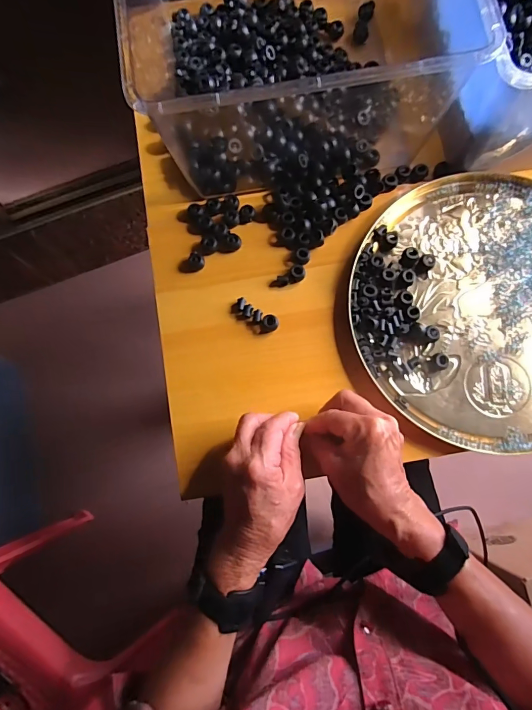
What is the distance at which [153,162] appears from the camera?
18.63 inches

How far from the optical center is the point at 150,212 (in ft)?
1.490

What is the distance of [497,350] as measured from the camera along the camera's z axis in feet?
1.322

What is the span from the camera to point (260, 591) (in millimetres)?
340

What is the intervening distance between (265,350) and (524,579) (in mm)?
518

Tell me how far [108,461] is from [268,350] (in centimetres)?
97.1

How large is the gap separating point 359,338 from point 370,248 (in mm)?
101

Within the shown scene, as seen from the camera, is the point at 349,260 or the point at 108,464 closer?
the point at 349,260

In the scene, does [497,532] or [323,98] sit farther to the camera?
[497,532]

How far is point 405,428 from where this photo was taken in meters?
0.381

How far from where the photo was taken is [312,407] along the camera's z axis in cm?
40.6

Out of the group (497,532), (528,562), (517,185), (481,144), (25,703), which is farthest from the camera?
(497,532)

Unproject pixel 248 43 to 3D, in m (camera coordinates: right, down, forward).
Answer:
(-0.019, -0.351, 0.477)

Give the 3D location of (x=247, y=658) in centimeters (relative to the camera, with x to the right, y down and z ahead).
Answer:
(-1.7, 29.7, 36.1)

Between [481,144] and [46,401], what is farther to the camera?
[46,401]

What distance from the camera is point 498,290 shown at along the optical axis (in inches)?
16.36

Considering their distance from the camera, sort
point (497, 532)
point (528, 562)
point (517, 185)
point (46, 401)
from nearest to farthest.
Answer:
1. point (517, 185)
2. point (528, 562)
3. point (497, 532)
4. point (46, 401)

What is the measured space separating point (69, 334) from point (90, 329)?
0.055 m

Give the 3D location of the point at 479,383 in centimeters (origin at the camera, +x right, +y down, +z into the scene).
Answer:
(22.1, 3.1, 39.6)

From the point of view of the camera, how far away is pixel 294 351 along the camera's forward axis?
1.359ft

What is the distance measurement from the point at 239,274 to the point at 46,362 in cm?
81.3

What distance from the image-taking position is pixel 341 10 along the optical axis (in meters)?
0.510

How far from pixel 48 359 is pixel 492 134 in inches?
40.87
